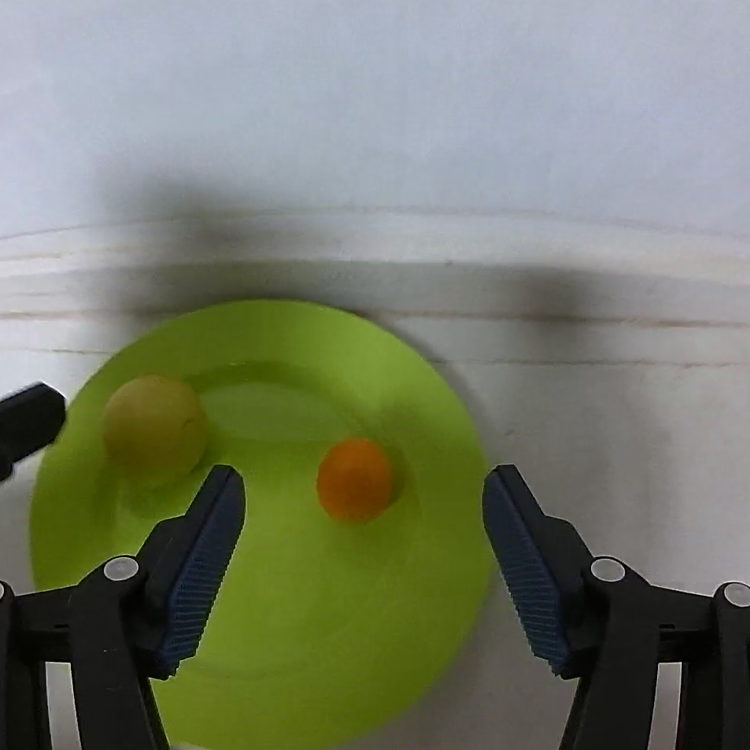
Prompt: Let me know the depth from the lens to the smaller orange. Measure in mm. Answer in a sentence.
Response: The camera depth at the smaller orange is 190 mm.

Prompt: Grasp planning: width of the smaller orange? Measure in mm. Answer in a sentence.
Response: The smaller orange measures 31 mm across.

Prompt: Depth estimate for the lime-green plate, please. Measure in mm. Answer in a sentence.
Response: Relative to the camera, the lime-green plate sits at a depth of 178 mm.

